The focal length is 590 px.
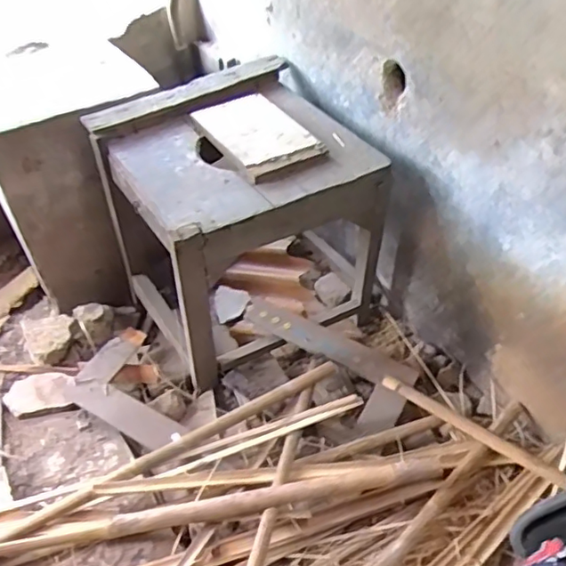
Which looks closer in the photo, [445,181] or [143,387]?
[445,181]

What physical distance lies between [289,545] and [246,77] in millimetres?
908

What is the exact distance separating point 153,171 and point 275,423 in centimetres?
51.6

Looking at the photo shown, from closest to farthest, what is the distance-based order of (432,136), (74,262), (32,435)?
1. (432,136)
2. (32,435)
3. (74,262)

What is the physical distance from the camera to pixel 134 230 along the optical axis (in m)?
1.276

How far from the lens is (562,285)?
0.913m

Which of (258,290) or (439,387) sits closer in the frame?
(439,387)

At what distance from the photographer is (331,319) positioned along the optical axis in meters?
1.271

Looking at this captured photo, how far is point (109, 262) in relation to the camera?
1.350 m

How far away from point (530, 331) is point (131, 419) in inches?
29.90

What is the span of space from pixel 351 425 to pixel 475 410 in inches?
9.71

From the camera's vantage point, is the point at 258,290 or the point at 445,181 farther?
the point at 258,290

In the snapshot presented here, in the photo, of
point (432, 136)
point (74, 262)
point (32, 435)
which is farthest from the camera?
point (74, 262)

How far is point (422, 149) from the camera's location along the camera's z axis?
1.045m

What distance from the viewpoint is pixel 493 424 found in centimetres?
108.8

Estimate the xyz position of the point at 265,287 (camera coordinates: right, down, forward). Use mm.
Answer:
(-42, 10, 1431)

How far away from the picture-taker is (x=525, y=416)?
3.636ft

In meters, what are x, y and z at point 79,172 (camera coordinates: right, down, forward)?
(-0.409, -0.223, 1.181)

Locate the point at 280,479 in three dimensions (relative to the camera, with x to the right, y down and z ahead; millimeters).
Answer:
(-4, 336, 1005)

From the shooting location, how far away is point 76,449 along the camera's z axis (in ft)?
3.637

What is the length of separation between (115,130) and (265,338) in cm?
51.0

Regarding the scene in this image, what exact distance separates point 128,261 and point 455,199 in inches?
29.34

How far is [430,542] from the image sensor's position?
95.4cm
